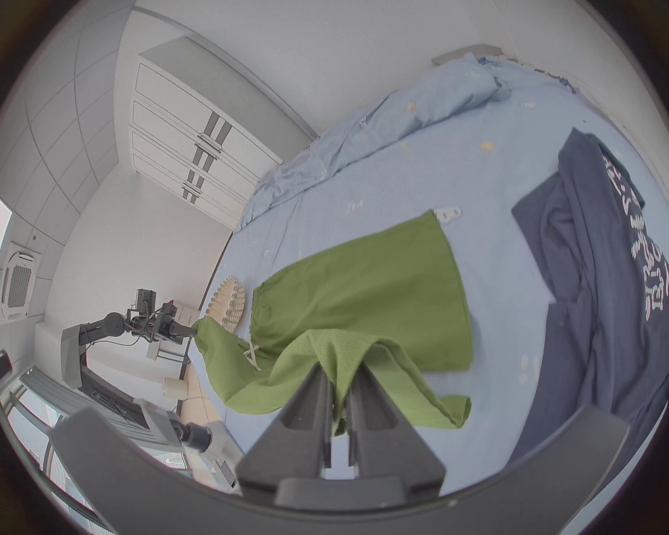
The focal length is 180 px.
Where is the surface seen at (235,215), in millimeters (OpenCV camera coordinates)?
(-1220, -661, 2026)

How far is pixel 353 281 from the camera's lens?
1.059ft

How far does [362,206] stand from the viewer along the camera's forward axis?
0.421m

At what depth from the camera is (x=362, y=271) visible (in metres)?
0.324

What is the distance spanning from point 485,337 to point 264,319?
1.462ft

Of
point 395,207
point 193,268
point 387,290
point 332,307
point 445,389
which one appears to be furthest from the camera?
point 193,268

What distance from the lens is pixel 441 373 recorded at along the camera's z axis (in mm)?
182

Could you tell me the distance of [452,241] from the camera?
0.807 feet

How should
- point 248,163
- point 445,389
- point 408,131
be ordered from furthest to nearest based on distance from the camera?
point 248,163
point 408,131
point 445,389

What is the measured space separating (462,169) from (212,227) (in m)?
2.936

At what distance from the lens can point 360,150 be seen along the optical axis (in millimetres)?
522

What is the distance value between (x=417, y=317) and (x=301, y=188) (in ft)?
2.237

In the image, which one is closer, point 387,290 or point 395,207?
point 387,290

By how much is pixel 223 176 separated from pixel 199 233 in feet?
4.202

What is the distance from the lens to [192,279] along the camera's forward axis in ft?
7.671

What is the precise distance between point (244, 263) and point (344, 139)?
687 mm

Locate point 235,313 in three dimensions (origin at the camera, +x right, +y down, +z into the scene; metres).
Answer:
(-0.329, 0.151, 0.552)

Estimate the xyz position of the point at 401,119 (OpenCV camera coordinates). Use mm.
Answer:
(198, -436, 416)

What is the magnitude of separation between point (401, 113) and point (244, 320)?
81.3cm

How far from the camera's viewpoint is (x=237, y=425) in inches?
14.25

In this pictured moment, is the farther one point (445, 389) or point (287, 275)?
point (287, 275)

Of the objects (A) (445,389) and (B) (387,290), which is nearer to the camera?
(A) (445,389)

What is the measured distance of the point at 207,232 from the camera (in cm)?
232.2
